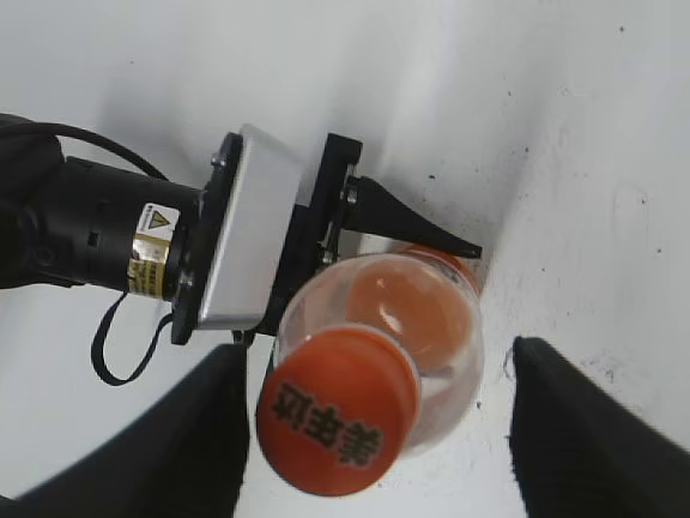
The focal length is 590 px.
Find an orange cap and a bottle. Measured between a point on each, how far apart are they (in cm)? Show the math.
Orange cap: at (337, 410), depth: about 11.3 cm
Bottle: at (379, 359), depth: about 11.8 cm
Offset in the image plane: about 1.2 cm
Depth offset = 11.8 - 11.3 = 0.5 cm
Straight-line distance = sqrt(offset in the image plane^2 + depth offset^2) = sqrt(1.2^2 + 0.5^2) = 1.3 cm
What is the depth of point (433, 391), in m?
0.15
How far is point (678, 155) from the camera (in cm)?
31.8
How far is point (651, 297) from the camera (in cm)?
32.5
